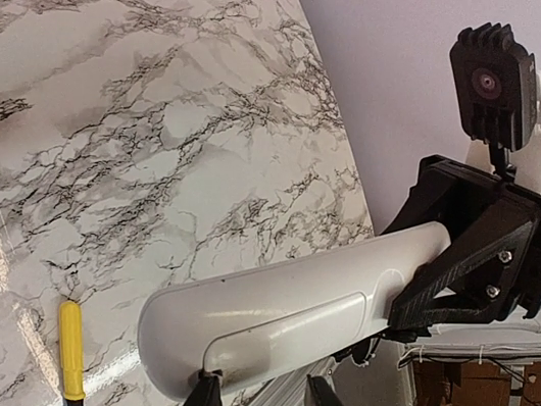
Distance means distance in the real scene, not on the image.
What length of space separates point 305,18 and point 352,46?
11.2 centimetres

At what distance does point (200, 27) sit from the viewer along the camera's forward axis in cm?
40.8

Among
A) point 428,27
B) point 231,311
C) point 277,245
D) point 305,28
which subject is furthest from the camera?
point 305,28

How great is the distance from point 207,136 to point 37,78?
0.202 meters

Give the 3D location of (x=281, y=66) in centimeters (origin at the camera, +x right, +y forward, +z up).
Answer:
(1.8, 53.5, 22.3)

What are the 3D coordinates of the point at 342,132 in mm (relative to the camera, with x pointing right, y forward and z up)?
(142, 663, 140)

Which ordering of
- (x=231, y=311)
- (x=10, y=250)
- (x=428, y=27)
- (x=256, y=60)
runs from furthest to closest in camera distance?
(x=428, y=27)
(x=256, y=60)
(x=10, y=250)
(x=231, y=311)

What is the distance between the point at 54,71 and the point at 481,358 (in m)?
0.920

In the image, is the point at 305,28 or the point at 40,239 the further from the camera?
the point at 305,28

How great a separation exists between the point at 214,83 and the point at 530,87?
365 millimetres

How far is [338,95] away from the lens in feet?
2.299

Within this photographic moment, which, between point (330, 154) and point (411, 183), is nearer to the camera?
point (330, 154)

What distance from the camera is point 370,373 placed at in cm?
61.5

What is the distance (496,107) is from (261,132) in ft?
1.206

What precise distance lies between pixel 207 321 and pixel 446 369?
2.455 metres

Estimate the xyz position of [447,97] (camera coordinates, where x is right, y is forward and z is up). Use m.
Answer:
(0.334, 0.573, 0.200)

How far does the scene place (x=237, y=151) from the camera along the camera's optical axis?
1.400 ft

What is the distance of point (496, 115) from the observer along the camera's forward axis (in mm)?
126

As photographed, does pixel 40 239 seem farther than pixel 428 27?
No

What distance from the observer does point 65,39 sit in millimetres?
267

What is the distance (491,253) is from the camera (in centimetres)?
12.8

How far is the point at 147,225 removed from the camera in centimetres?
31.6

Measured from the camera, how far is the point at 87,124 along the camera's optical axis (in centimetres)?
28.0
